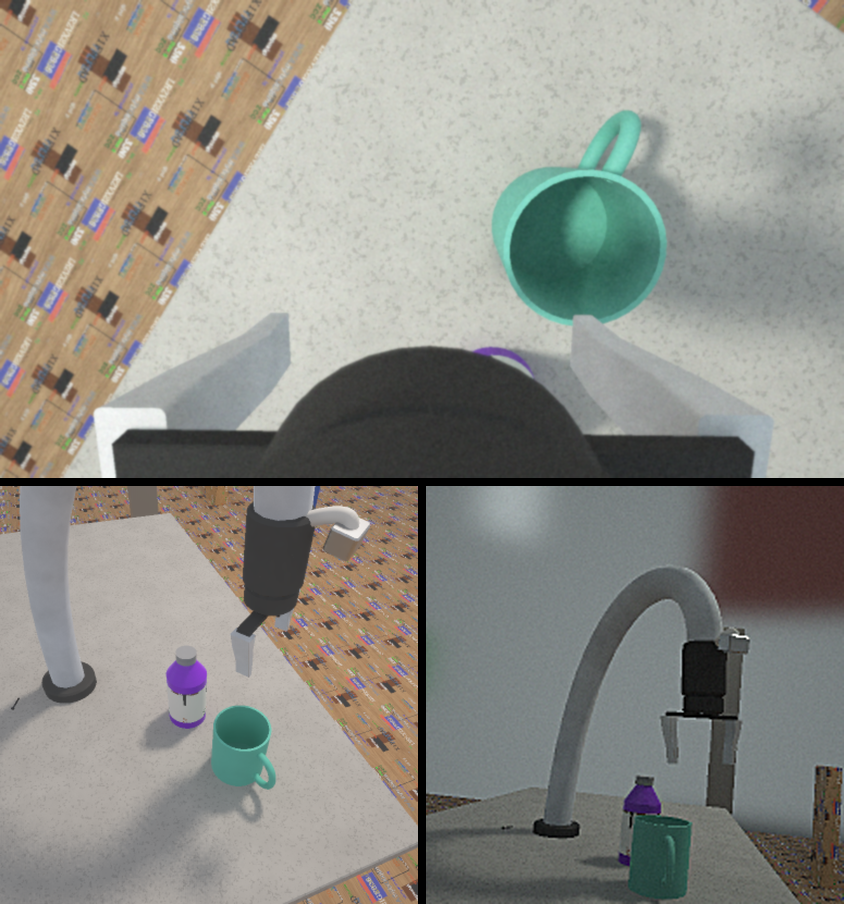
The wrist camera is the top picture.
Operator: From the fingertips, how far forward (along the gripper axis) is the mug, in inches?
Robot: 6.2
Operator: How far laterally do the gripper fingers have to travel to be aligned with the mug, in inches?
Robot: 4.0 to the right
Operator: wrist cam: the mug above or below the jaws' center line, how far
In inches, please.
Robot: 0.4 up
